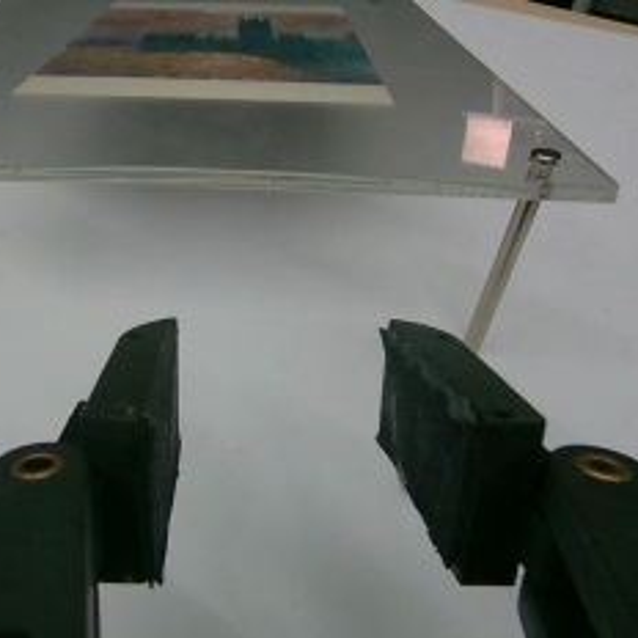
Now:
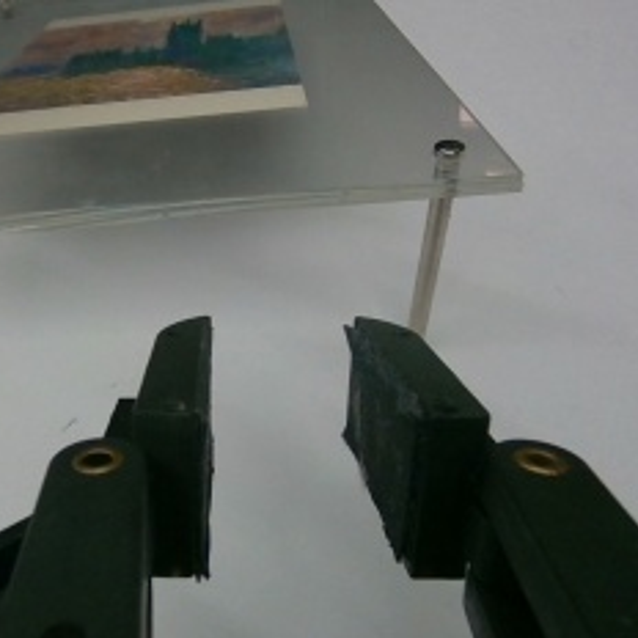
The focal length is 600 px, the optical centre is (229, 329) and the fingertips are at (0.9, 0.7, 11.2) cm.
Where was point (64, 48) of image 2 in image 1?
[135, 26]
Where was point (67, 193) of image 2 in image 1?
[146, 153]
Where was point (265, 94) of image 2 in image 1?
[349, 90]
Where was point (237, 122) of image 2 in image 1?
[321, 110]
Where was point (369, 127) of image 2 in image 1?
[455, 130]
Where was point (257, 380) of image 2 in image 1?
[287, 377]
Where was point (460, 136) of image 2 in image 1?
[555, 147]
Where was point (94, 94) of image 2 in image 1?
[178, 70]
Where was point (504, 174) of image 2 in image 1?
[598, 185]
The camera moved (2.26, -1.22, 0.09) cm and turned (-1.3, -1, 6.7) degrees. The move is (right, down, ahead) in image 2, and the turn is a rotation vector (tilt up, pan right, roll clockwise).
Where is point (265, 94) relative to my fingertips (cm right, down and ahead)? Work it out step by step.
Match in image 1: (349, 90)
Lens distortion: small
With the camera's turn undone = (349, 90) rotated by (1.3, 1, -6.7) degrees = (331, 60)
Shift in x = 331 - 265 = 66 px
Pixels from centre = 331 - 229 = 102 px
Depth = (focal length * move right - pixels from centre * move ahead) / shift = (600 * 2.26 - 102 * 0.09) / 66 = (1356 - 9.18) / 66 = 1346.82 / 66 = 20.4 cm
Right of the camera = (x - centre x) * depth / focal length = (265 - 229) * 20.4 / 600 = 1.2 cm
Down from the camera = (y - centre y) * depth / focal length = (94 - 329) * 20.4 / 600 = -8.0 cm
From the fingertips = (right, down, depth) - fingertips = (1.2, -8.0, 20.4) - (0.9, 0.7, 11.2) = (0.3, -8.7, 9.2) cm
Would the fingertips close on that exact spot? no
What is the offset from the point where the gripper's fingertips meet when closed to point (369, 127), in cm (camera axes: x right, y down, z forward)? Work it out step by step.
Match in image 1: (455, 130)
Lens distortion: small
With the camera's turn undone = (455, 130) rotated by (1.3, 1, -6.7) degrees = (443, 87)
Shift in x = 443 - 369 = 74 px
Pixels from centre = 443 - 229 = 214 px
Depth = (focal length * move right - pixels from centre * move ahead) / shift = (600 * 2.26 - 214 * 0.09) / 74 = (1356 - 19.26) / 74 = 1336.74 / 74 = 18.1 cm
Right of the camera = (x - centre x) * depth / focal length = (369 - 229) * 18.1 / 600 = 4.2 cm
Down from the camera = (y - centre y) * depth / focal length = (127 - 329) * 18.1 / 600 = -6.1 cm
From the fingertips = (right, down, depth) - fingertips = (4.2, -6.1, 18.1) - (0.9, 0.7, 11.2) = (3.3, -6.8, 6.9) cm
Would the fingertips close on that exact spot? no
